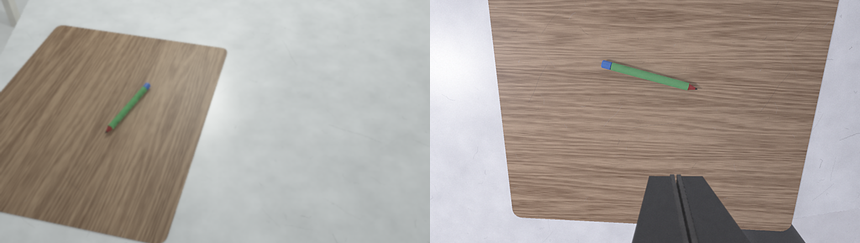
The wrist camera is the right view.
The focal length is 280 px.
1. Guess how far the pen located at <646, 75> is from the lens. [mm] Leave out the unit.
332
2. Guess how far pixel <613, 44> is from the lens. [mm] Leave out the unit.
333
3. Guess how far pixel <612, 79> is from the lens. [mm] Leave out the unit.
345
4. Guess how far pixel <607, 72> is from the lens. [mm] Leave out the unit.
342
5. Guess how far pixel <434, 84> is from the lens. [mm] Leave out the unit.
356
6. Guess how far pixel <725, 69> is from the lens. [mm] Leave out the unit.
336
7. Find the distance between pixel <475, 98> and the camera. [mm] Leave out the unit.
359
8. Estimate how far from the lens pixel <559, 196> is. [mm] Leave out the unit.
394
